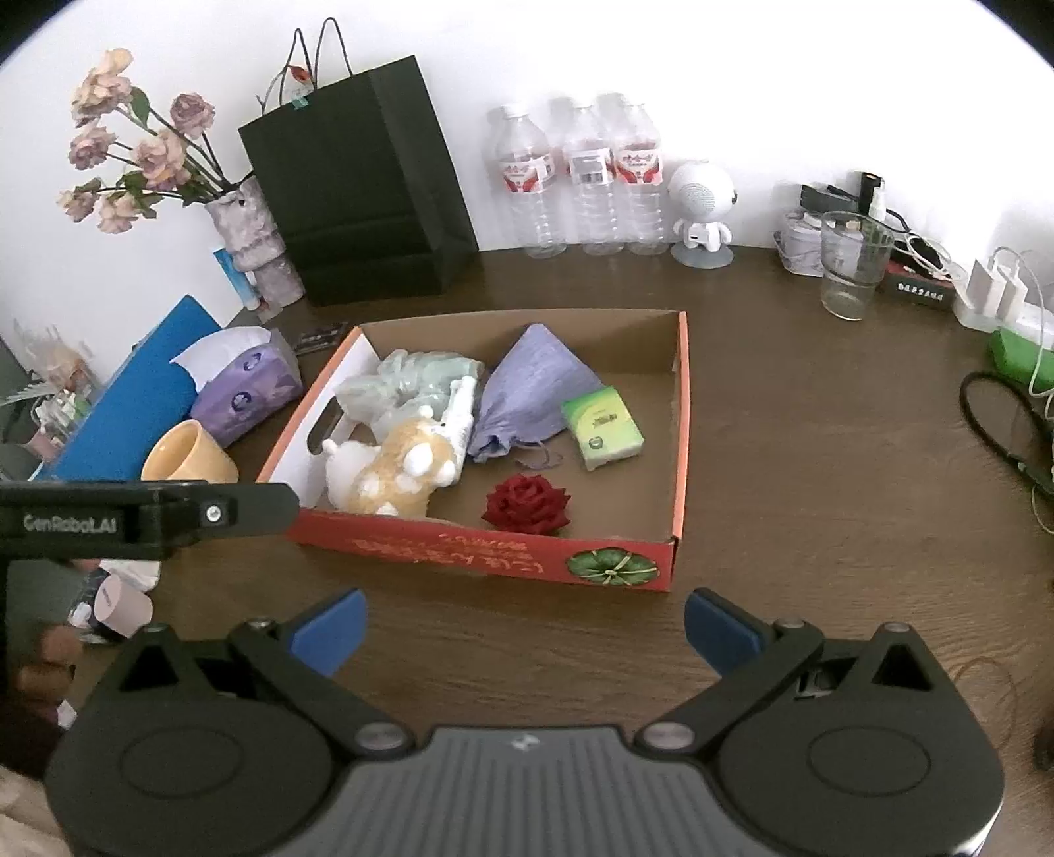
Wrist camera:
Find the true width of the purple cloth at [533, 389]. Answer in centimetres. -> Approximately 7.7 centimetres
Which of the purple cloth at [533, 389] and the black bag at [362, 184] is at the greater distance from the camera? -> The black bag
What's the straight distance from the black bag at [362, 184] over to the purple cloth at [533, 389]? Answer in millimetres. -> Approximately 377 millimetres
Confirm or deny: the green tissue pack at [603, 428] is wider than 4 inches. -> No
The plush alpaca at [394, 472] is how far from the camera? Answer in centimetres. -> Approximately 35.1 centimetres
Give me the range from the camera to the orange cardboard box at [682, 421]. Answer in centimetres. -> Approximately 31.7 centimetres
